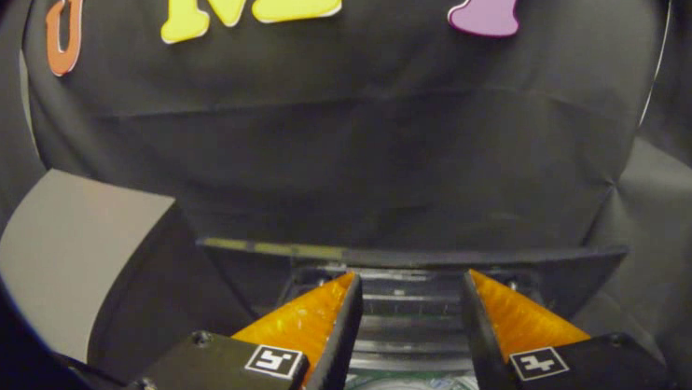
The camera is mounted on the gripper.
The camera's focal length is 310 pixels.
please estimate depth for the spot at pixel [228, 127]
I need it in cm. Around 60.4 centimetres
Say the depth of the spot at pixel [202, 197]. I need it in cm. Around 76.7 centimetres
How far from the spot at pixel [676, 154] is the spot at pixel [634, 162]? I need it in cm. Around 11.2 centimetres
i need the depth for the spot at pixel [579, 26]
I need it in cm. Around 36.0 centimetres
